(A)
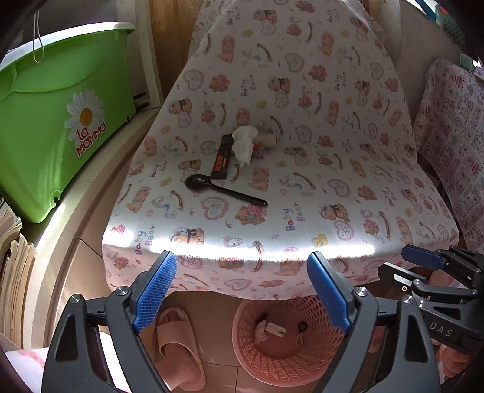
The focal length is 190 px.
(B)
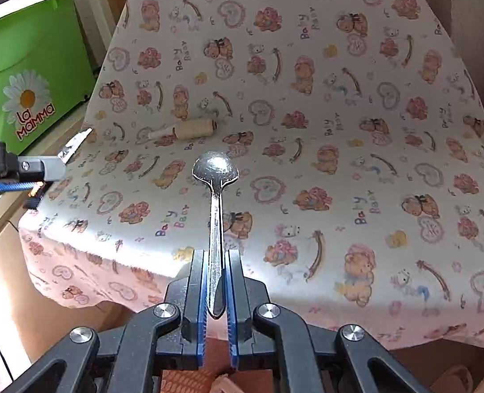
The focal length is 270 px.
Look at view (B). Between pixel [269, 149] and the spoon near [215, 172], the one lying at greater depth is pixel [269, 149].
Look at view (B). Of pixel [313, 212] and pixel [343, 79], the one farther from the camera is pixel [343, 79].
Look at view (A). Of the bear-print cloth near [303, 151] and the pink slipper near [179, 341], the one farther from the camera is the pink slipper.
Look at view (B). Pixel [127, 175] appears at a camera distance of three hundred six millimetres.
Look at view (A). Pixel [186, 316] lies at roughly four hundred sixty-seven millimetres from the camera.
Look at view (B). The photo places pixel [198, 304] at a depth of eighty-five millimetres.
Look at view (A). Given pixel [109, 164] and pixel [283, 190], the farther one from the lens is pixel [109, 164].
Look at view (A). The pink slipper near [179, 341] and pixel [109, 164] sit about four hundred fifty-five millimetres from each other.
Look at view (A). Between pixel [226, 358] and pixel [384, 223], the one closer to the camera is pixel [384, 223].
